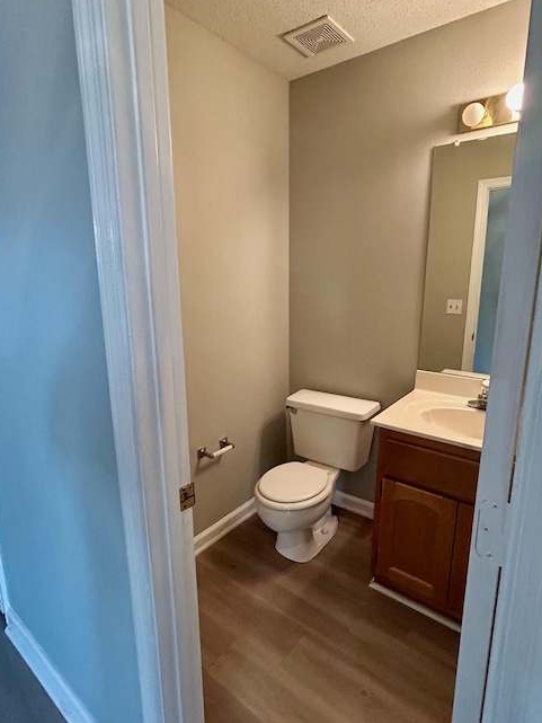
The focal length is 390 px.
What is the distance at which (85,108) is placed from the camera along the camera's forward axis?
0.69m

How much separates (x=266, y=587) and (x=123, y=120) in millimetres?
1887

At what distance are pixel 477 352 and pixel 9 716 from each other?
2.24 meters

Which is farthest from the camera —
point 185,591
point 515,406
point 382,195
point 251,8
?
point 382,195

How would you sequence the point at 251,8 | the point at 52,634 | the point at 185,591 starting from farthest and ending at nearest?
the point at 251,8 > the point at 52,634 > the point at 185,591

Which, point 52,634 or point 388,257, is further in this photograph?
point 388,257

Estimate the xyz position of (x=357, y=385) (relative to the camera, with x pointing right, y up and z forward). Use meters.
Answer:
(0.50, -0.13, 2.25)

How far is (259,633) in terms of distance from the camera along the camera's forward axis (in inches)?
63.6

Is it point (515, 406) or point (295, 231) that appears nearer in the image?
point (515, 406)

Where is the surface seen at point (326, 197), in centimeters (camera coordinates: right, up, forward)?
(31, 91, 218)

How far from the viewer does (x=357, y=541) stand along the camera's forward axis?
213 cm

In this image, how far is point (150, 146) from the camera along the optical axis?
70 centimetres

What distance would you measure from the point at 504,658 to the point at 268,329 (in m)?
1.98

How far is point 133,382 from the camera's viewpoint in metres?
0.75

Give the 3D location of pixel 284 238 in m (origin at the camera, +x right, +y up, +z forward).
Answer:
(0.08, 0.73, 2.34)

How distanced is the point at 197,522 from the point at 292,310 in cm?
132

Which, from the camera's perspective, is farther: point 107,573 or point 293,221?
point 293,221

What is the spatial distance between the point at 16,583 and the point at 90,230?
144 cm

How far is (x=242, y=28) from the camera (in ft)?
5.65

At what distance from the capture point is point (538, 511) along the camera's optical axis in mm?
427

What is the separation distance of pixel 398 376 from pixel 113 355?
166cm

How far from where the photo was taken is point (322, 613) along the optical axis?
5.57 feet

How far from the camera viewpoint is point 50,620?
1322 millimetres
